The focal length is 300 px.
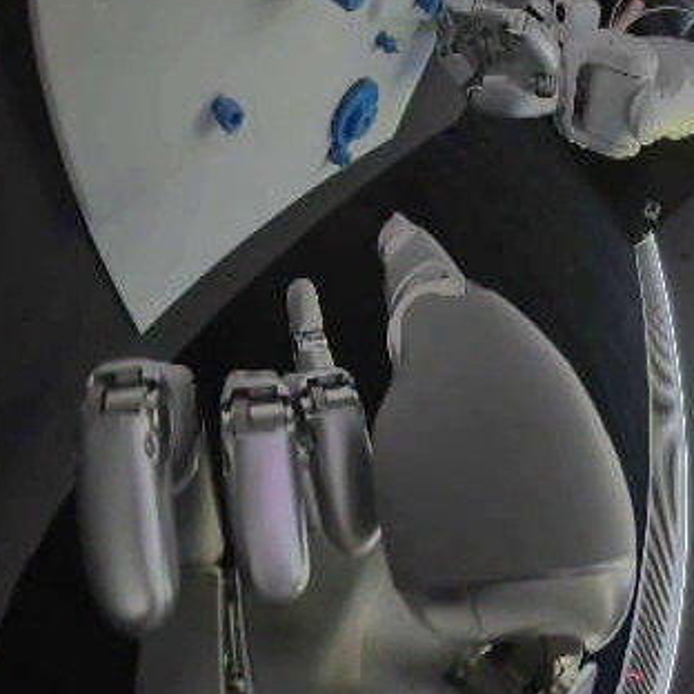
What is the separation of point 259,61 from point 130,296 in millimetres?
145

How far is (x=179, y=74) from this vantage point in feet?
0.350

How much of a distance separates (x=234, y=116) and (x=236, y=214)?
0.104 metres

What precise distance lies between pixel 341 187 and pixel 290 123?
21.8cm

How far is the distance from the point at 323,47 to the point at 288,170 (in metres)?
0.099

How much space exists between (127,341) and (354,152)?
299mm

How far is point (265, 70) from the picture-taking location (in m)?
0.148

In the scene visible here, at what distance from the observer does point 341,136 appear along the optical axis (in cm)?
26.6

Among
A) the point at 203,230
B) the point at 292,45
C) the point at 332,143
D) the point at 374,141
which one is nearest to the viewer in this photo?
the point at 292,45

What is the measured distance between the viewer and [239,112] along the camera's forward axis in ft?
0.445

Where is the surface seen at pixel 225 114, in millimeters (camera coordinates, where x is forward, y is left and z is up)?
(132, 65, 95)

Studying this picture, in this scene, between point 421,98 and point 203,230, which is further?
point 421,98

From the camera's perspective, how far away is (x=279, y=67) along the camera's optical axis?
0.155 meters

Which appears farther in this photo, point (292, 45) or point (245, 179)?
point (245, 179)

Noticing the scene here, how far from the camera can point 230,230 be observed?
0.241 meters

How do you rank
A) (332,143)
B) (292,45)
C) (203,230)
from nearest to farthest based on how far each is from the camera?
(292,45)
(203,230)
(332,143)

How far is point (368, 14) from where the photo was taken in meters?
0.174

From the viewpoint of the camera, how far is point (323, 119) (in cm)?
24.0

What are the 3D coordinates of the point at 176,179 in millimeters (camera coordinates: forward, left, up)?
(152, 102, 77)

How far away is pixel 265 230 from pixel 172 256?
138mm

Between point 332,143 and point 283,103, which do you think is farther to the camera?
point 332,143

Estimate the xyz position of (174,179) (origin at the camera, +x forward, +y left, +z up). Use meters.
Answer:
(0.150, 0.102, 0.076)

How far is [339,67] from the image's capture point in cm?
20.1
